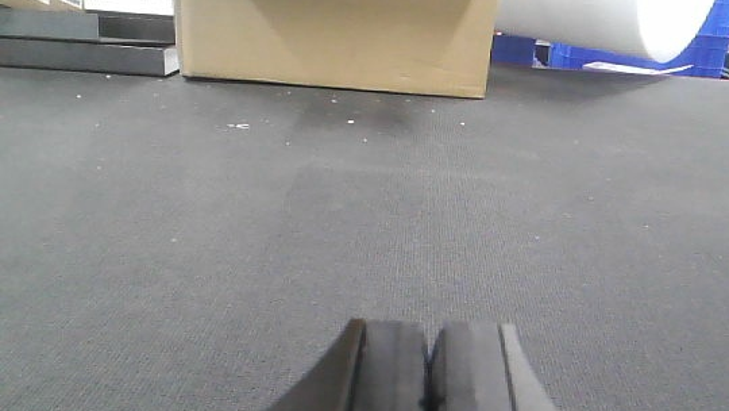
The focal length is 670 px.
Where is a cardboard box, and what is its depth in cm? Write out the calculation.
Location: (370, 10)
Edges: (177, 13), (494, 13)
Apparent size = 494 - 177 = 317 px
True size: about 43.2 cm
Distance = focal length * true size / apparent size = 670 * 43.2 / 317 = 91.3 cm
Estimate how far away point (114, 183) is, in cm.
56.5
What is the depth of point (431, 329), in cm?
38.8
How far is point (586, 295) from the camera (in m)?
0.44
